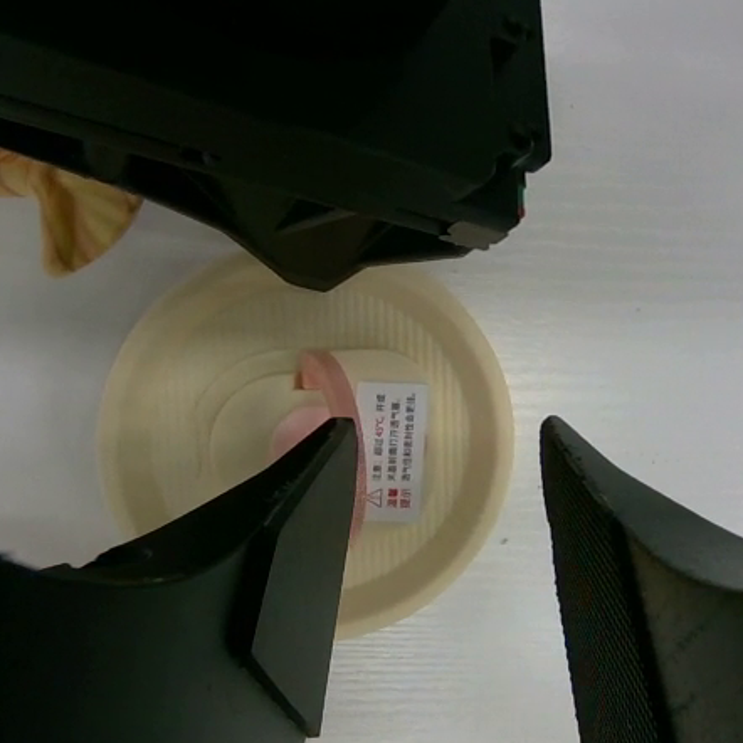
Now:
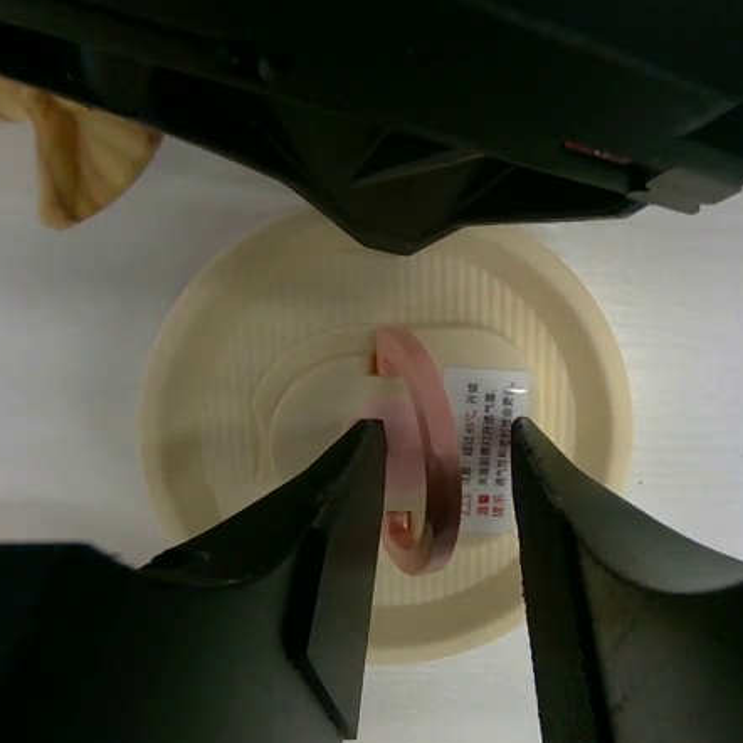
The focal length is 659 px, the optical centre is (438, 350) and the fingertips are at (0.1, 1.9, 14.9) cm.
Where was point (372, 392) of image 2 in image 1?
[297, 403]
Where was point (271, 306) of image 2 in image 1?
[212, 334]
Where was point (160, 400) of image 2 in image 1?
[121, 415]
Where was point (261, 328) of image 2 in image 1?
[204, 353]
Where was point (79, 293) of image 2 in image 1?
[54, 332]
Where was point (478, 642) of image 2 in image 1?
[388, 622]
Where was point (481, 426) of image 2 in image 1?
[389, 430]
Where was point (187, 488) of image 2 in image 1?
[139, 492]
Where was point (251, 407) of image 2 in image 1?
[195, 420]
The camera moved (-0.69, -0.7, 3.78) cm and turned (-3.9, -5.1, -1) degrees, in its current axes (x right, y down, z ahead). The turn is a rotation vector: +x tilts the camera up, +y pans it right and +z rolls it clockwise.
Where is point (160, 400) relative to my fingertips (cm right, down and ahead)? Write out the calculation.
Match in image 1: (121, 415)
Lens distortion: small
Without the rotation = (121, 415) rotated by (3.9, 5.1, 1) degrees = (191, 364)
Parallax in y = 364 - 400 = -36 px
Pixels from centre = 364 - 350 = 14 px
Depth = (focal length * move down - pixels from centre * move ahead) / parallax = (659 * (-0.7) - 14 * 3.78) / (-36) = (-461.3 - 52.92) / (-36) = -514.22 / (-36) = 14.3 cm
Right of the camera = (x - centre x) * depth / focal length = (160 - 438) * 14.3 / 659 = -6.0 cm
Down from the camera = (y - centre y) * depth / focal length = (400 - 350) * 14.3 / 659 = 1.1 cm
Offset = (right, down, depth) - fingertips = (-6.0, 1.1, 14.3) - (0.1, 1.9, 14.9) = (-6.1, -0.8, -0.6) cm
Between the fingers? no
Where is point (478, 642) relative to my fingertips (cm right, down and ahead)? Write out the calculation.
Match in image 1: (388, 622)
Lens distortion: small
Without the rotation = (388, 622) rotated by (3.9, 5.1, 1) degrees = (443, 570)
Parallax in y = 570 - 642 = -72 px
Pixels from centre = 570 - 350 = 220 px
Depth = (focal length * move down - pixels from centre * move ahead) / parallax = (659 * (-0.7) - 220 * 3.78) / (-72) = (-461.3 - 831.6) / (-72) = -1292.9 / (-72) = 18.0 cm
Right of the camera = (x - centre x) * depth / focal length = (478 - 438) * 18.0 / 659 = 1.1 cm
Down from the camera = (y - centre y) * depth / focal length = (642 - 350) * 18.0 / 659 = 8.0 cm
Offset = (right, down, depth) - fingertips = (1.1, 8.0, 18.0) - (0.1, 1.9, 14.9) = (1.0, 6.1, 3.1) cm
Between the fingers? no
